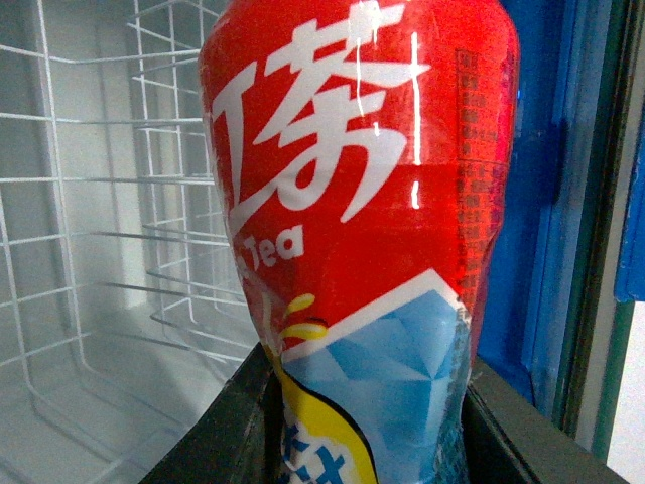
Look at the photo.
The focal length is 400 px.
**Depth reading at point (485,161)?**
The camera is 64 millimetres from point (485,161).

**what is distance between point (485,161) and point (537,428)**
They're about 44 millimetres apart.

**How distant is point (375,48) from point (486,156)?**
24 millimetres or so.

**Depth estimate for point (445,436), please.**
About 68 millimetres.

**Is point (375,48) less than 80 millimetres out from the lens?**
yep

